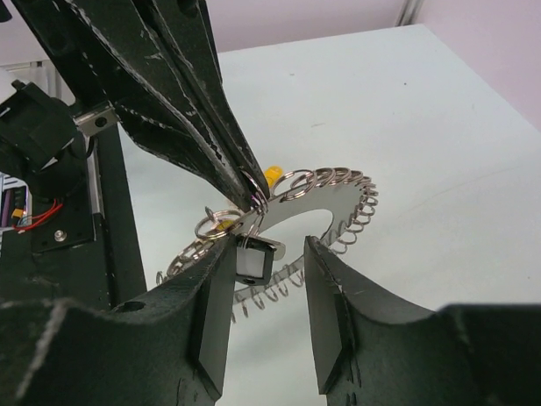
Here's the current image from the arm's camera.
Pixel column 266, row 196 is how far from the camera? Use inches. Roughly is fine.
roughly 6 in
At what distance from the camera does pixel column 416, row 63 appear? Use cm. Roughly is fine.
roughly 70 cm
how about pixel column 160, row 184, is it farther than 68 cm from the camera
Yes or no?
no
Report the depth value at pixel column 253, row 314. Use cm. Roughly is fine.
roughly 39 cm
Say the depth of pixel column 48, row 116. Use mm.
roughly 366 mm
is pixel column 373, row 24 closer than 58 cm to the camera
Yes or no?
no
